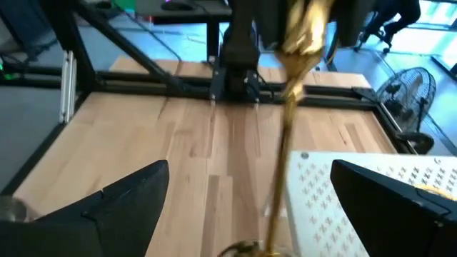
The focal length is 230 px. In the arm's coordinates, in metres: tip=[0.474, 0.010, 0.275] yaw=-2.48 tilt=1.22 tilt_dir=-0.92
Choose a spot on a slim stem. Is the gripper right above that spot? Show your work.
Slim stem: at (286, 149)
Going straight down, the gripper lands: below the picture
Gap right in the picture ≈ 0.013 m
Gap up in the picture ≈ 0.002 m
Picture right, in the arm's axes = (cos(yaw), sin(yaw)) = (cos(-2.48), sin(-2.48)) = (-0.789, -0.614)
Picture up, in the arm's axes = (-sin(yaw), cos(yaw)) = (0.614, -0.789)
Move = gap right × picture right + gap up × picture up = 0.013 × (-0.789, -0.614) + 0.002 × (0.614, -0.789) = (-0.009, -0.010) m
Goal = tip + move = (0.474, 0.010) + (-0.009, -0.010) = (0.465, 0.000) m
Length of the move = √((-0.009)² + (-0.010)²) = 0.013 m
Lined up (within 0.02 m)? 0.013 < 0.02, so yes
